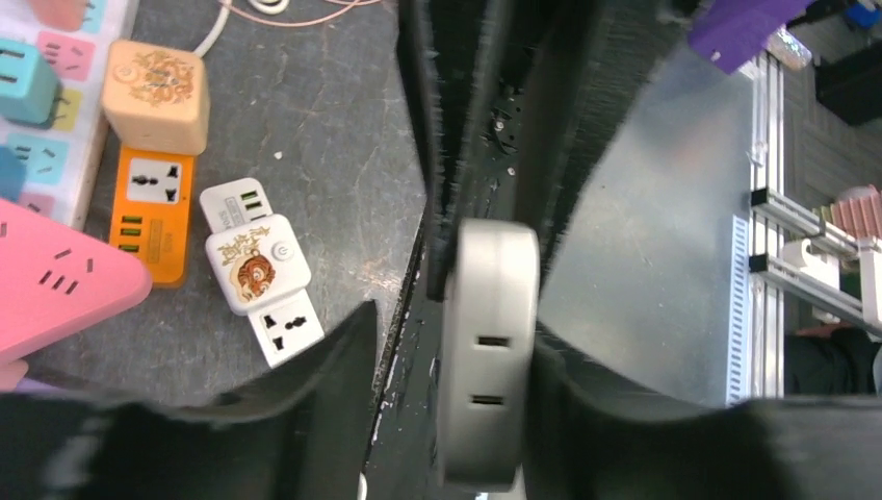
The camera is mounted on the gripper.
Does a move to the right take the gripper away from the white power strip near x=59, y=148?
Yes.
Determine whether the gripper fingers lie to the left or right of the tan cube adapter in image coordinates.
Right.
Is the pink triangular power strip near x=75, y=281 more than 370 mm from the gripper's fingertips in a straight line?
No.
